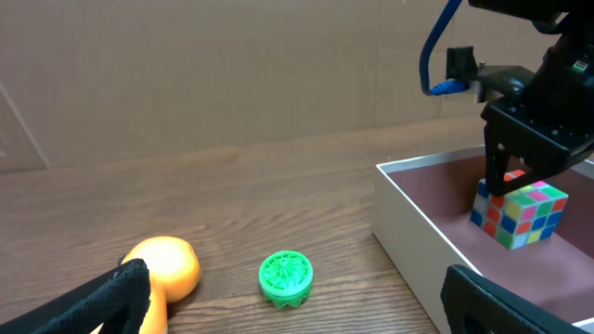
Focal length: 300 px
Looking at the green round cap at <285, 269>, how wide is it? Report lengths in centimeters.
4.9
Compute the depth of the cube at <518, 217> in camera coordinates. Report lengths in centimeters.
29.4
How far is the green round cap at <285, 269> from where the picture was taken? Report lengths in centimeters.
28.5
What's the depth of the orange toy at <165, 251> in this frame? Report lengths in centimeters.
27.2
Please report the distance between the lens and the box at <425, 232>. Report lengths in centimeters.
23.8
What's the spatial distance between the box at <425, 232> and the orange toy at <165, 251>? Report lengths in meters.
0.225
